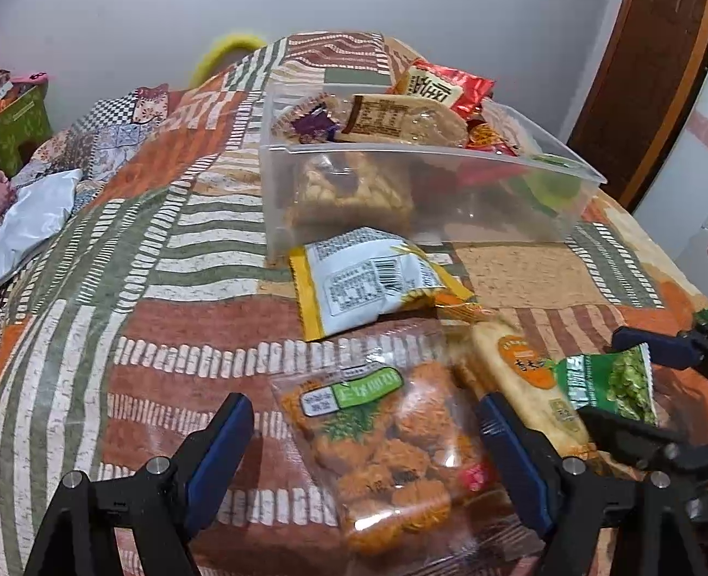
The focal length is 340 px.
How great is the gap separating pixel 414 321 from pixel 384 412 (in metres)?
0.062

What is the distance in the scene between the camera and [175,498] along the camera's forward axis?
0.060 m

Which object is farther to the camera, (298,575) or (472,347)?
(472,347)

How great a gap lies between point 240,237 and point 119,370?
0.391 ft

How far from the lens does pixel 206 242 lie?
21.4 centimetres

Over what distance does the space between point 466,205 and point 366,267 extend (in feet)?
0.278

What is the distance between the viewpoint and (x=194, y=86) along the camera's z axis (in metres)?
1.206

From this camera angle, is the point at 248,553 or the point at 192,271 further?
the point at 192,271

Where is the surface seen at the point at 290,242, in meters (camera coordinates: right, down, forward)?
(-0.038, -0.028, 0.199)

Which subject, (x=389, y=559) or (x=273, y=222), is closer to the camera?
(x=389, y=559)

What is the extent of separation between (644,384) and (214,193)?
12.59 inches

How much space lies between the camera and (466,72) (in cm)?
149.3

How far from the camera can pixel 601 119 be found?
5.010 feet

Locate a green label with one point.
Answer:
(370, 387)

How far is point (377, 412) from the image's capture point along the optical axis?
0.120 m

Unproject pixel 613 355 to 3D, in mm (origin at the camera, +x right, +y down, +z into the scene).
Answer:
(133, 33, 131)

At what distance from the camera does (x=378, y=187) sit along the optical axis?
18.2cm

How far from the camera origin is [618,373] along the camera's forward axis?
0.124m

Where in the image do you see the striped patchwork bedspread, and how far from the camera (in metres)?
(149, 339), 0.157 metres
